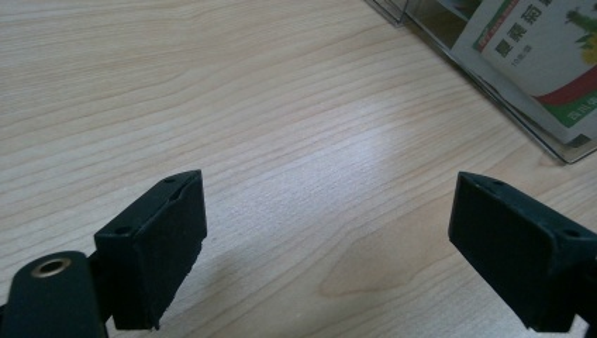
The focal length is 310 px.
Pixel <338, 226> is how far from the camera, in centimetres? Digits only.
12.5
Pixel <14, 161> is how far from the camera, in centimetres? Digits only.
12.7
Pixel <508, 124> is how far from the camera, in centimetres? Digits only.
16.5
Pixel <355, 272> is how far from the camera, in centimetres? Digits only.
11.6
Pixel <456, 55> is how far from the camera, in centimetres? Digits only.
18.0
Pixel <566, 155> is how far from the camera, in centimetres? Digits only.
14.9
